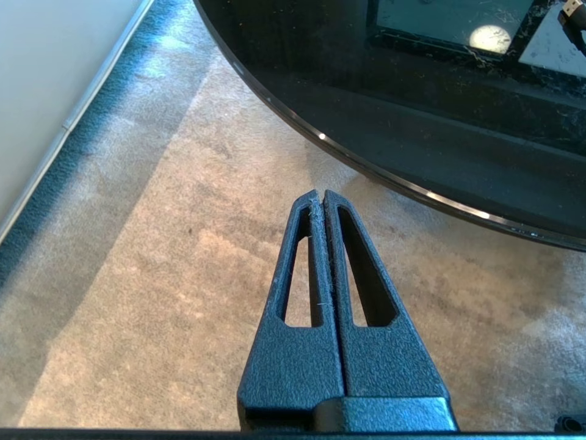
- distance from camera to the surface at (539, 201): 11 inches.
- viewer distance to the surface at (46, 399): 28 inches.
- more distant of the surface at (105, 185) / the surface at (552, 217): The surface at (105, 185).
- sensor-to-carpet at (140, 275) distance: 30 inches.
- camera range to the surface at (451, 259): 27 inches.
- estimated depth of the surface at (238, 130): 33 inches.
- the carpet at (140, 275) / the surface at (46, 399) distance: 11 inches.
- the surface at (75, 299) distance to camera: 30 inches.
